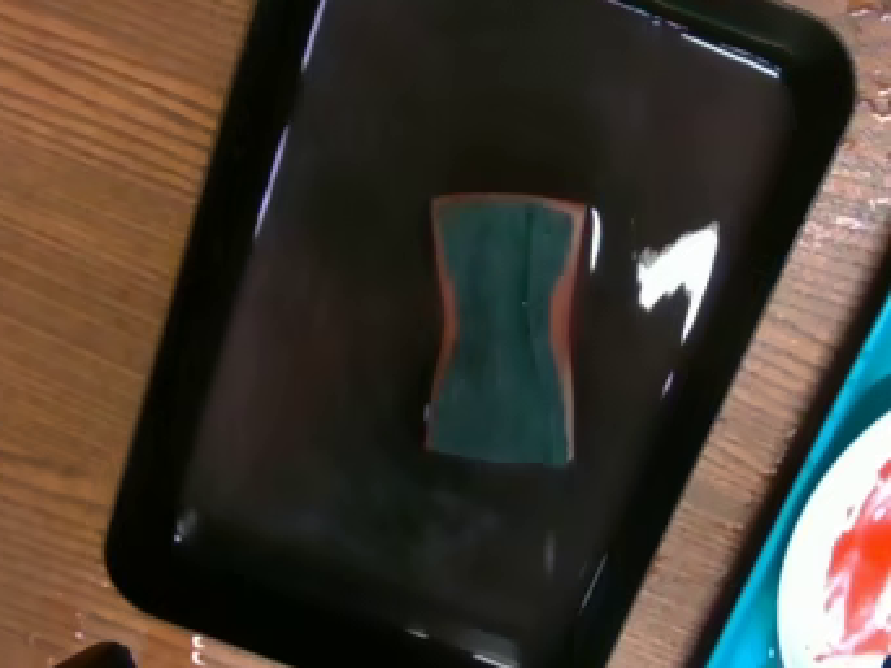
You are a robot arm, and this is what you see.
Operator: Distance of the black tray from the lens?
Robot: I'd estimate 29.6cm.
Operator: In the real world, how wide is the sponge?
Robot: That'd be about 4.3cm.
Operator: I need the length of the sponge.
Robot: Roughly 9.1cm at its longest.
Operator: How far away does the sponge sit from the point where this was shot?
Robot: It's roughly 28.0cm from the lens.
